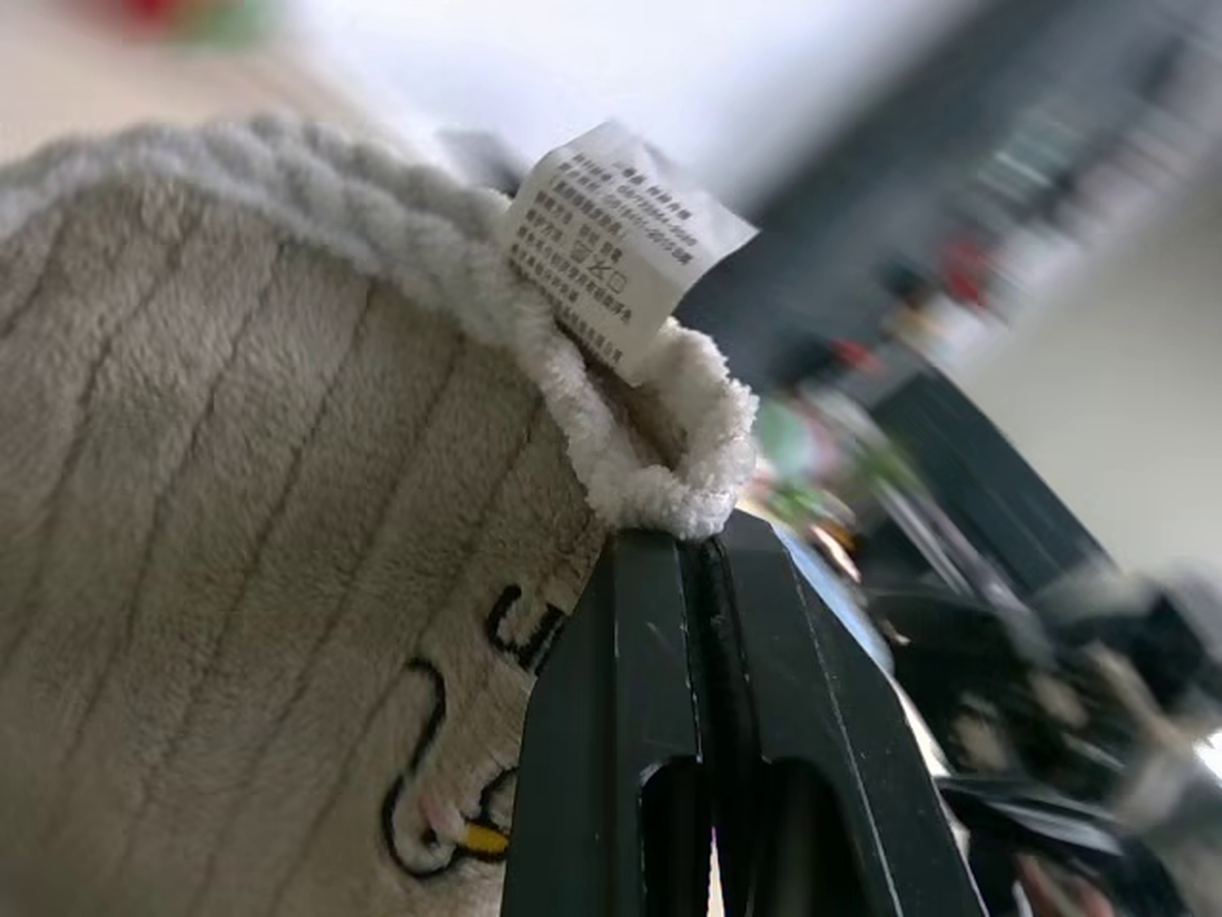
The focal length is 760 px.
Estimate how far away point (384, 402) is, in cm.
9.9
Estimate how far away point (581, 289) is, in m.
0.089
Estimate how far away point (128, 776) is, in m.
0.112
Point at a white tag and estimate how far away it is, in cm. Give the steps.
Pixel: (621, 237)
Edges: (527, 176), (680, 297)
Apparent span = sqrt((680 - 527)^2 + (297 - 176)^2) = 195 px
Real span ≈ 2.4 cm
Distance from the camera = focal length * real span / apparent span = 760 * 2.4 / 195 = 9.4 cm
